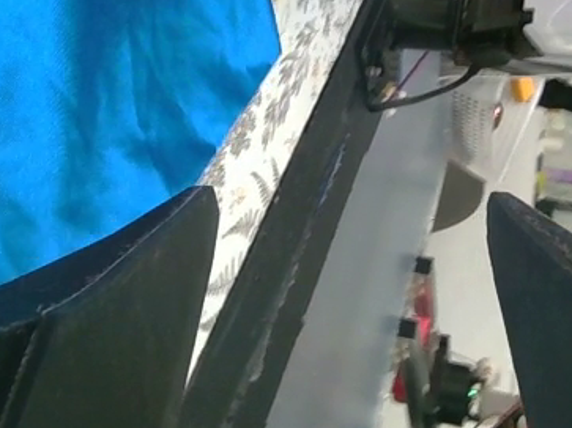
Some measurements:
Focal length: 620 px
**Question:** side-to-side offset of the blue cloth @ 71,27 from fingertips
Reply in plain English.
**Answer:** For the blue cloth @ 71,27: 94 mm to the left.

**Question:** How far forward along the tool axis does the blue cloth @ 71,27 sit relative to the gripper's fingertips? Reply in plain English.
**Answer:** 75 mm forward.

